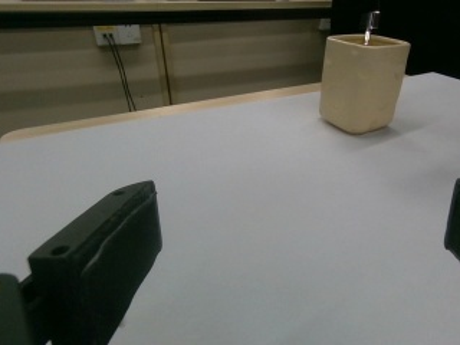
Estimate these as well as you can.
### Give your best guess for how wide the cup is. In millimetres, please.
98

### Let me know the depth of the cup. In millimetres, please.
359

